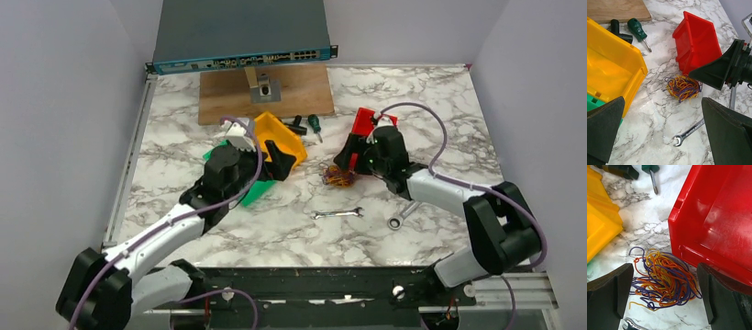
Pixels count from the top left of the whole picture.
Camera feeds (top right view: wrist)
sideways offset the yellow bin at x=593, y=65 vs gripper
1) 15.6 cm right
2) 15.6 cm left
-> 2) 15.6 cm left
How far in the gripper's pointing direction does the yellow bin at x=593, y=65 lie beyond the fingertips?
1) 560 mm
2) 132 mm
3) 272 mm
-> 2) 132 mm
